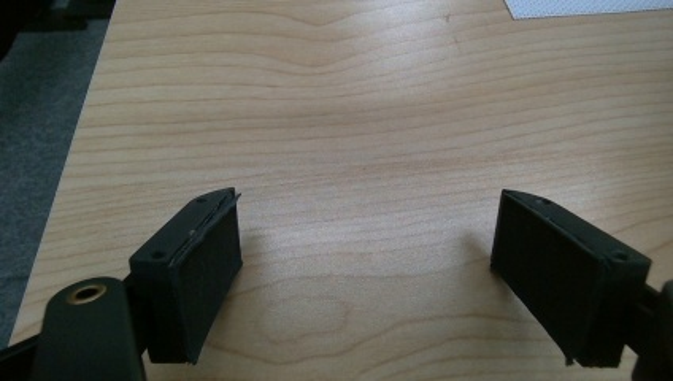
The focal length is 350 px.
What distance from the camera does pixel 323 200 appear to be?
0.112 m

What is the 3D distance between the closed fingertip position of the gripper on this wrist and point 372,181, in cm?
1.1

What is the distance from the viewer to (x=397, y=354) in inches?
3.61

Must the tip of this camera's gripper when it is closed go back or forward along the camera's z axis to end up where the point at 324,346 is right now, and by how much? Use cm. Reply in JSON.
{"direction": "back", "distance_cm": 2.1}

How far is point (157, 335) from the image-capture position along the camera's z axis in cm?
6.5

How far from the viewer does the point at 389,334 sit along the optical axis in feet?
0.308

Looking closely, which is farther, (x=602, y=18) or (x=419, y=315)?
(x=602, y=18)

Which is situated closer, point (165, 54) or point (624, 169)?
point (624, 169)

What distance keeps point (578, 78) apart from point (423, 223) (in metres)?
0.092

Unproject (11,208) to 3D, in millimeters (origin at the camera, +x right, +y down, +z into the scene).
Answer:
(-754, 42, 795)

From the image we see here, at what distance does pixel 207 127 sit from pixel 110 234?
4.7 cm

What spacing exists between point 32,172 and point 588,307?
110.8 cm

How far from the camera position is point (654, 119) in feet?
0.415

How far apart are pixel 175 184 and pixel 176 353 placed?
6.3cm

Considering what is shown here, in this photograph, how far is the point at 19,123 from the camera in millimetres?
900

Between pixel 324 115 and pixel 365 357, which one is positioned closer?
pixel 365 357

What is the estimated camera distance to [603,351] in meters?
0.064

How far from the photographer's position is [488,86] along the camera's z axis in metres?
0.134

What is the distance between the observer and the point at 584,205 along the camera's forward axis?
4.37 inches

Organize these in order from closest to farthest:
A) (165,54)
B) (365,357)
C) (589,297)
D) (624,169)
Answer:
1. (589,297)
2. (365,357)
3. (624,169)
4. (165,54)

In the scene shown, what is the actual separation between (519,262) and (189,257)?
0.237 feet

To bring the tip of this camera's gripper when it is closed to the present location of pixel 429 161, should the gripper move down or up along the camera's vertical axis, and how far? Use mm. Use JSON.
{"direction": "up", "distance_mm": 18}

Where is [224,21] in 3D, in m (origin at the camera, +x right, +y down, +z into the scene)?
(-0.049, -0.074, 0.150)

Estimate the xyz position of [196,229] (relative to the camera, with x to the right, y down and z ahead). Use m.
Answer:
(-0.029, 0.008, 0.072)

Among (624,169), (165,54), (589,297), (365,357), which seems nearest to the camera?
(589,297)

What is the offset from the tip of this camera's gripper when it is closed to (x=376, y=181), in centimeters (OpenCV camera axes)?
(0.4, -1.0, 0.2)

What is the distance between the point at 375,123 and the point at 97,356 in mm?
103
